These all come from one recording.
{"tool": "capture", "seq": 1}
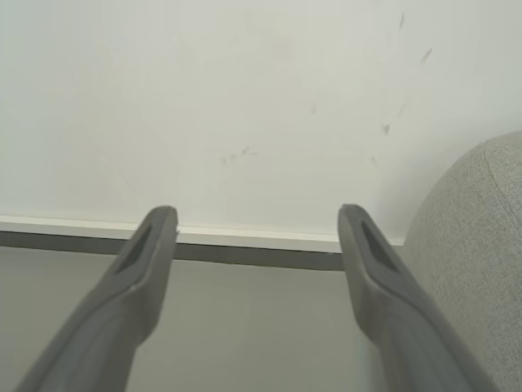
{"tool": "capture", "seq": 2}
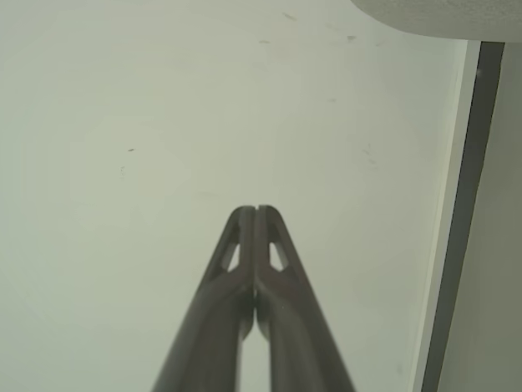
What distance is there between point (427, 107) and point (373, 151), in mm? 112
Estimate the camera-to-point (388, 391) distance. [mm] 934
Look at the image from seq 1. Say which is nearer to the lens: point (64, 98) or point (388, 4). point (388, 4)
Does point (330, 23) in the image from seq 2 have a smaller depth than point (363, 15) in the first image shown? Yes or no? No
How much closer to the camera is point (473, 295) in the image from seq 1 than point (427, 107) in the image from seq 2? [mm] 389
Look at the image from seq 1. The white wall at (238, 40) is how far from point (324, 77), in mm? 108
